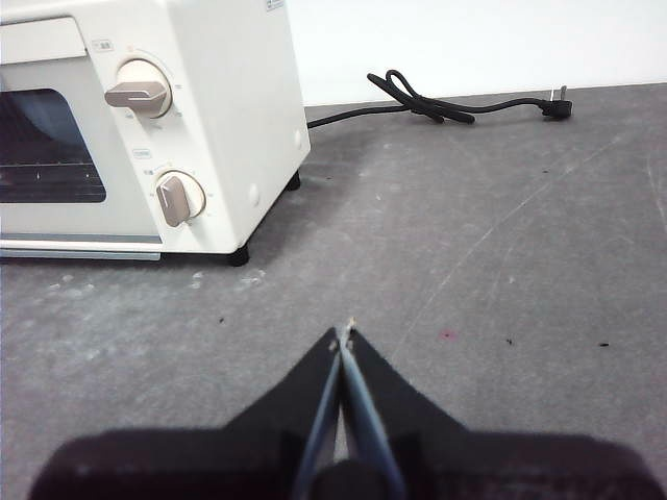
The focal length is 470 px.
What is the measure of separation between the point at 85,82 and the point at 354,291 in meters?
0.23

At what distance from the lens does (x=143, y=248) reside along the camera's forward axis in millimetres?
375

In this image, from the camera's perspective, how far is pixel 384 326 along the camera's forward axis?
31.2 cm

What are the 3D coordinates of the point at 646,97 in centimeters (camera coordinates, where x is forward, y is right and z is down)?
(61.7, 39.9, -19.8)

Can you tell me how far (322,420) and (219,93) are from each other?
0.28 m

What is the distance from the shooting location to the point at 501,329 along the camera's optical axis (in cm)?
29.7

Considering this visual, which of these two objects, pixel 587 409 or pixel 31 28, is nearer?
pixel 587 409

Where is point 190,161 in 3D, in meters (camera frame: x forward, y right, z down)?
(0.320, -0.103, -0.059)

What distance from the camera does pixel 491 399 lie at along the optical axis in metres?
0.25

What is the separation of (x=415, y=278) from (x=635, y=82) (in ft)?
1.77

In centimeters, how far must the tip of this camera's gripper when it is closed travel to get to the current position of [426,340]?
17.5

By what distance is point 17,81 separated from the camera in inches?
12.38

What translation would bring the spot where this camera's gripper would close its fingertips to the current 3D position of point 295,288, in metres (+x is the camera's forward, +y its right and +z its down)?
(0.226, -0.036, 0.005)

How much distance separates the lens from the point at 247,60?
1.187 feet

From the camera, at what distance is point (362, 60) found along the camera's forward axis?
0.72m

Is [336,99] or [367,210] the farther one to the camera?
[336,99]

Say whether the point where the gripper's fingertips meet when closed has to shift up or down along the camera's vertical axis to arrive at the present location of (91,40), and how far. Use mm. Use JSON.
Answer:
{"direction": "up", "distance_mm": 152}

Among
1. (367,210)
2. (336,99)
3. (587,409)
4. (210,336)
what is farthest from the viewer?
(336,99)

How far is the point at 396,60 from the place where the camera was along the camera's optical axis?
713 mm

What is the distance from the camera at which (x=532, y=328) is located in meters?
0.29

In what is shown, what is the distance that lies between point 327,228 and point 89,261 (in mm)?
217

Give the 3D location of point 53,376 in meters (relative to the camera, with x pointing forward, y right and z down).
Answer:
(0.308, -0.188, 0.084)

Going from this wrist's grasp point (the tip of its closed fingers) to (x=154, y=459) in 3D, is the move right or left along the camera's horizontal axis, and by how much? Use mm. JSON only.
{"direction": "left", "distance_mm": 21}

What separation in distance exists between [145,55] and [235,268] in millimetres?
173

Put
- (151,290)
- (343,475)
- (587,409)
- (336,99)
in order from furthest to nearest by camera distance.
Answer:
(336,99) → (151,290) → (587,409) → (343,475)

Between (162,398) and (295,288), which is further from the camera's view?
(295,288)

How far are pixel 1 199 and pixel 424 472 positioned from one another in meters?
0.45
